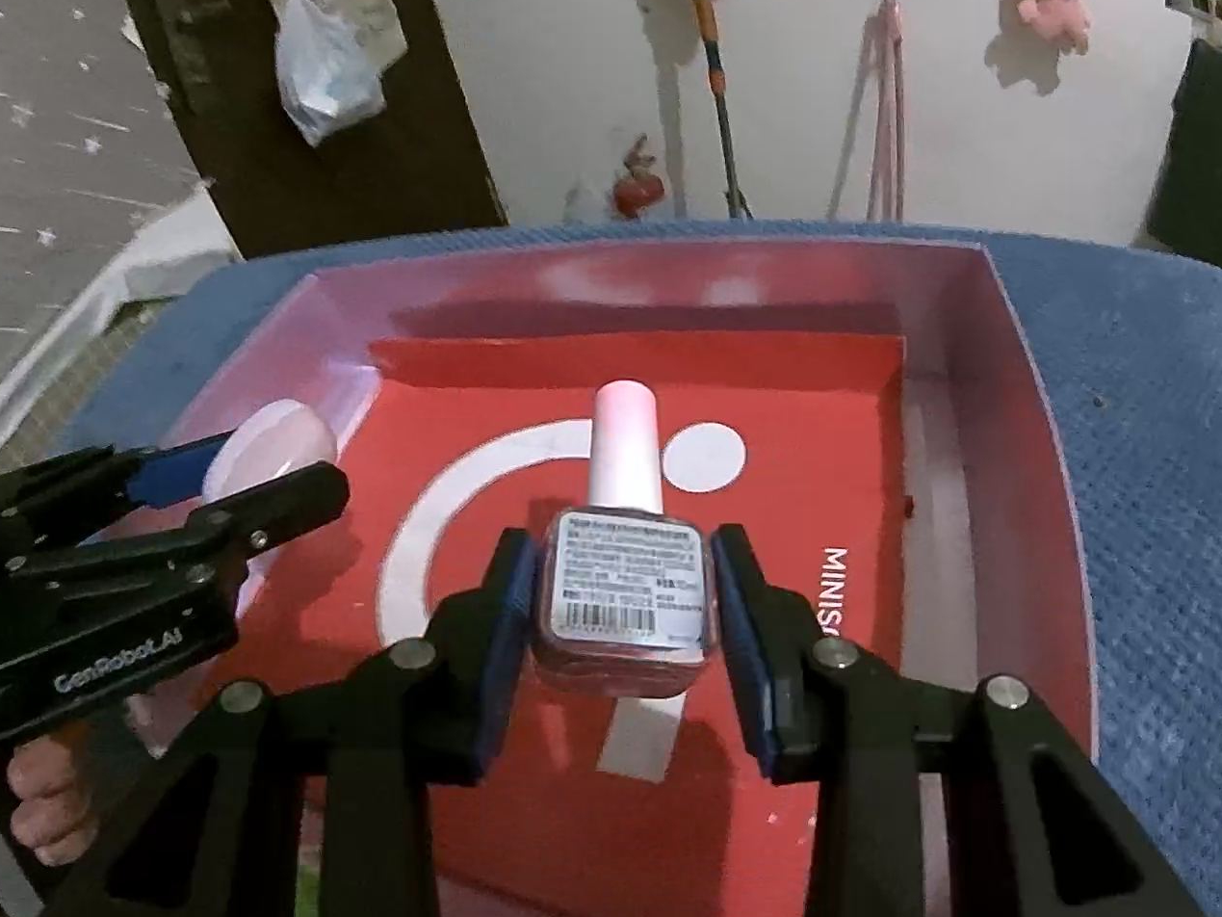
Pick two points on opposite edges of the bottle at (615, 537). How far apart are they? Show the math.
Actual size: about 3.0 cm
Edges: (549, 527), (706, 551)
Size in pixels = sqrt((706 - 549)^2 + (551 - 527)^2) = 159 px
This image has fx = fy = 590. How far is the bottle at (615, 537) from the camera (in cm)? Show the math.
Distance = focal length * actual size / size in pixels = 590 * 3.0 / 159 = 11.1 cm
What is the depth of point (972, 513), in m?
0.175
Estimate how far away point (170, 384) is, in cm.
38.5
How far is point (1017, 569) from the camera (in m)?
0.129
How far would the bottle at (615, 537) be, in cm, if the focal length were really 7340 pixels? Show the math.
Distance = focal length * actual size / size in pixels = 7340 * 3.0 / 159 = 138.5 cm
